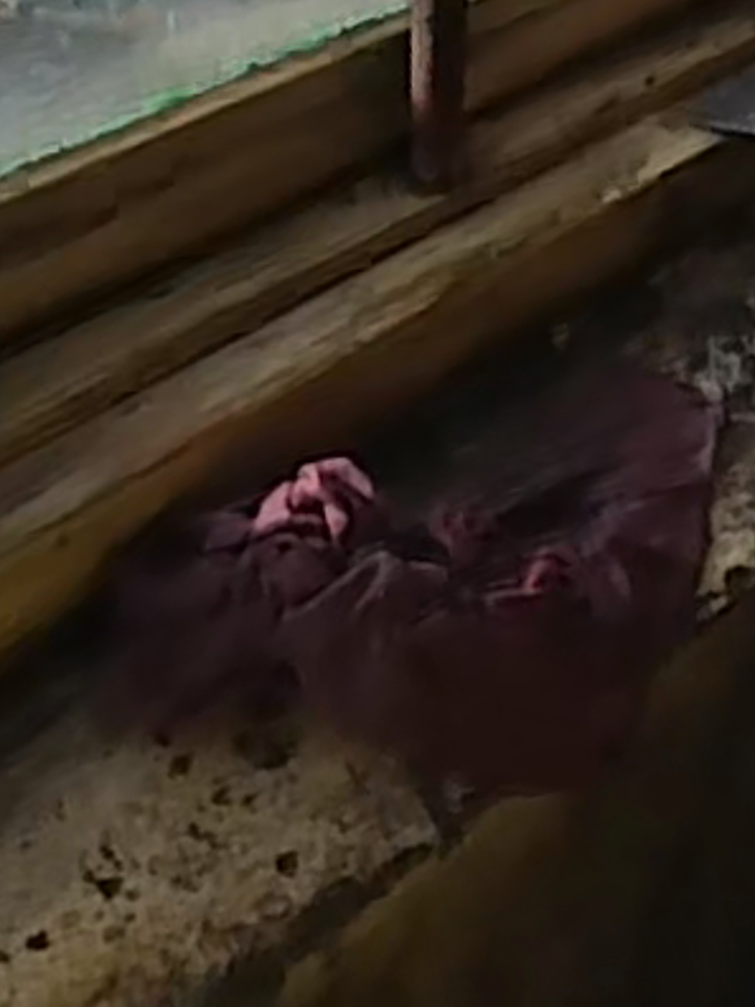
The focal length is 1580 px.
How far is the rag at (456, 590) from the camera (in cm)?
37.8
